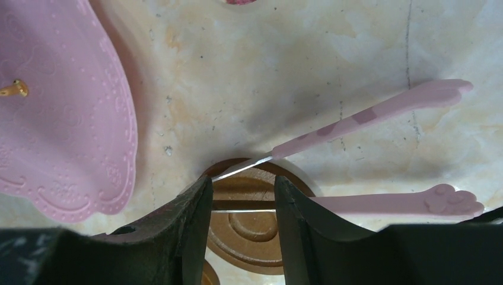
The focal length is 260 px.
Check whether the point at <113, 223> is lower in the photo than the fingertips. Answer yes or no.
Yes.
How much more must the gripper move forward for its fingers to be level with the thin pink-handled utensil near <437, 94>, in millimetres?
Something like 20 millimetres.
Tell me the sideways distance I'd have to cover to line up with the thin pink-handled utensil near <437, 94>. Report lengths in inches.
Probably 3.8 inches to the right.
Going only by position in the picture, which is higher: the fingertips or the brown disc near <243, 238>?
In the picture, the fingertips appear higher than the brown disc near <243, 238>.
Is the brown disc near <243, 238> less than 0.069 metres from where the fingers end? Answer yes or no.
no
